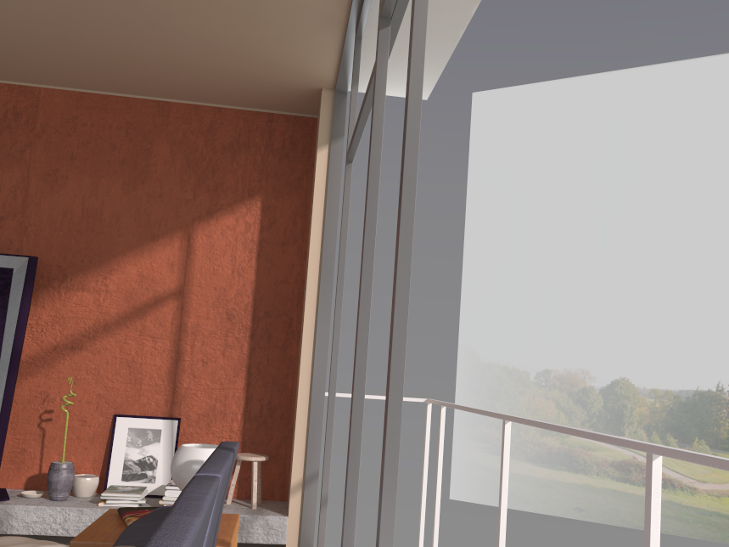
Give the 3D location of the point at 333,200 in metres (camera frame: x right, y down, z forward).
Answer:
(-0.21, -0.49, 5.12)

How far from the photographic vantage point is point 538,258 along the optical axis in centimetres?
2205

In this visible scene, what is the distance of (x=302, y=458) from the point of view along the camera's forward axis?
16.1 feet

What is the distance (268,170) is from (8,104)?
1914mm

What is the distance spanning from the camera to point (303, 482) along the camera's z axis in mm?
4891

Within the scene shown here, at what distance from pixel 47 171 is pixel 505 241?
1838cm

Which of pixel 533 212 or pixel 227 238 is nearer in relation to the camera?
pixel 227 238

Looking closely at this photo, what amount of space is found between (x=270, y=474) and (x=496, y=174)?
62.2 ft

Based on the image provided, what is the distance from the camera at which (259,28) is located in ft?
14.4

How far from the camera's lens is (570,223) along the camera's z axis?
71.1ft

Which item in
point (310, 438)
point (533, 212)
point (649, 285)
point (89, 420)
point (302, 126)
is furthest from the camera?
point (533, 212)

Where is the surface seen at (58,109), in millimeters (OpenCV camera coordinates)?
(-2231, -1192, 5600)

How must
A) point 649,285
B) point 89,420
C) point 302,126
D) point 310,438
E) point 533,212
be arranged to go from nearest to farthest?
point 310,438 → point 89,420 → point 302,126 → point 649,285 → point 533,212

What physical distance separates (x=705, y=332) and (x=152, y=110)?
17311mm

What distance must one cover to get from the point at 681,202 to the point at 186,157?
17475mm

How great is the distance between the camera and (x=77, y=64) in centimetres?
516

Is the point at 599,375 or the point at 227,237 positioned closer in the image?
the point at 227,237

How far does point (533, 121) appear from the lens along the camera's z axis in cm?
2280

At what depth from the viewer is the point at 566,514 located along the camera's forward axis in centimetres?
2046

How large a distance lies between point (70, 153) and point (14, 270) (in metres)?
1.02

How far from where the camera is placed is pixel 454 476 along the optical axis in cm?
2247

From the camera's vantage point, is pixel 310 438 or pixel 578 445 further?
pixel 578 445

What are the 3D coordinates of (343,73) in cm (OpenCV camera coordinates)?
(-14, -129, 489)
